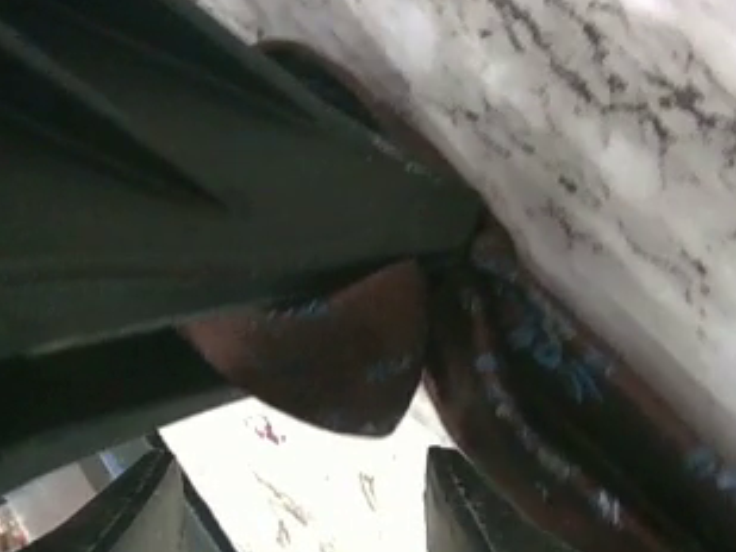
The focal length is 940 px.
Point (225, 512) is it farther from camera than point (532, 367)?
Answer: Yep
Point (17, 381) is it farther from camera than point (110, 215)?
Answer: Yep
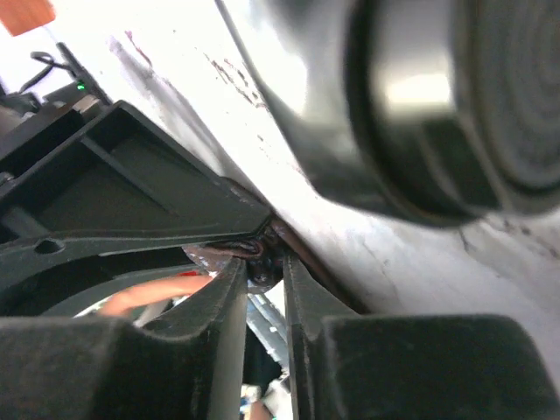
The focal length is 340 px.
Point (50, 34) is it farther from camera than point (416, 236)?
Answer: Yep
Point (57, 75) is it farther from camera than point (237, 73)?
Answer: Yep
